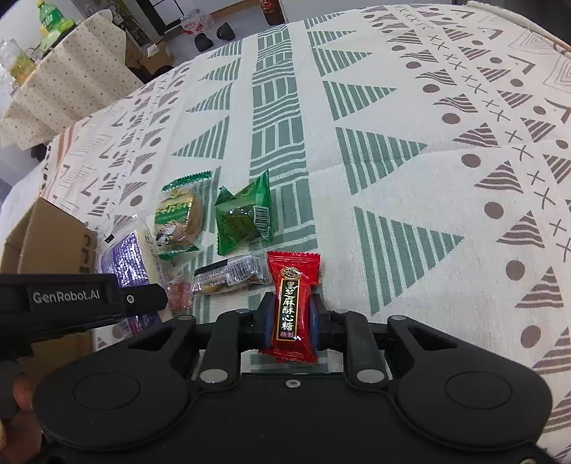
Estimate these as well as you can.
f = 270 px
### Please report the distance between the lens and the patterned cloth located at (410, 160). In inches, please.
7.5 in.

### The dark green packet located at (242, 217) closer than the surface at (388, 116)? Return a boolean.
True

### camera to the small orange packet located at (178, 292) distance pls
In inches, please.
7.8 in.

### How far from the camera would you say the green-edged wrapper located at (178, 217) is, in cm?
21.1 cm.

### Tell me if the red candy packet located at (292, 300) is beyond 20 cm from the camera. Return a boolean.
False

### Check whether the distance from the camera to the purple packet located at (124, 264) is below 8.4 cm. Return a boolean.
False

